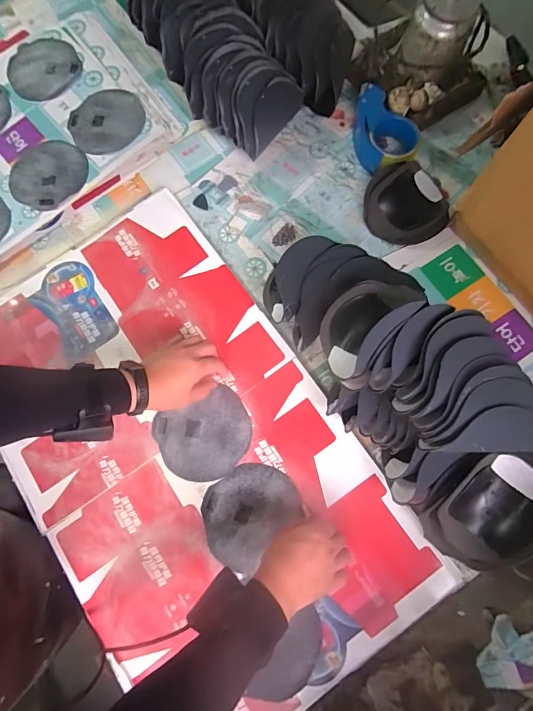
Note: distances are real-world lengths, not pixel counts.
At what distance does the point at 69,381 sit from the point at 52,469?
256 millimetres

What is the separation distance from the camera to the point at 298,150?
73.7cm

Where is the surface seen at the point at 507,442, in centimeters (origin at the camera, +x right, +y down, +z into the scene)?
(27.5, 10.0, 43.5)

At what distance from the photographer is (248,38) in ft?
2.229

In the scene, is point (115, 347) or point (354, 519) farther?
point (115, 347)

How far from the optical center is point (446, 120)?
77.7cm

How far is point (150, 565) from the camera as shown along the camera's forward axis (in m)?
0.557

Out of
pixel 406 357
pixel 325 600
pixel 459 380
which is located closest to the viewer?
pixel 459 380

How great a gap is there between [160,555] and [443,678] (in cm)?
41.9

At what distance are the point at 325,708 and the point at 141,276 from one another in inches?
27.58

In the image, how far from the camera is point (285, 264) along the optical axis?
0.567 meters

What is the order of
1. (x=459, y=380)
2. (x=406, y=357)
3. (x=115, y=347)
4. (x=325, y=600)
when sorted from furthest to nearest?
(x=115, y=347) > (x=325, y=600) > (x=406, y=357) > (x=459, y=380)

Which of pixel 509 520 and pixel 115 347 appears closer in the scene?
pixel 509 520

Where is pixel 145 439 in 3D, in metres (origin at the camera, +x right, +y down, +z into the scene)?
(-0.192, 0.134, 0.603)

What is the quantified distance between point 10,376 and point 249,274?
0.398 meters

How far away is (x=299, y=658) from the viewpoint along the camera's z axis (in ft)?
1.732

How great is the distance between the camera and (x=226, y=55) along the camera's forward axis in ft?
2.201

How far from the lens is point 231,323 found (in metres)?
0.635

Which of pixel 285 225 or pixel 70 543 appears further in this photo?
pixel 285 225

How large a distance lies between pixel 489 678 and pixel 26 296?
91.0cm

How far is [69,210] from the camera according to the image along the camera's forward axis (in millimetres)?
716

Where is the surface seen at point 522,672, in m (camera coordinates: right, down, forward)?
(0.331, 0.410, 0.493)

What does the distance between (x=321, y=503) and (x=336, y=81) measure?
74.4 cm
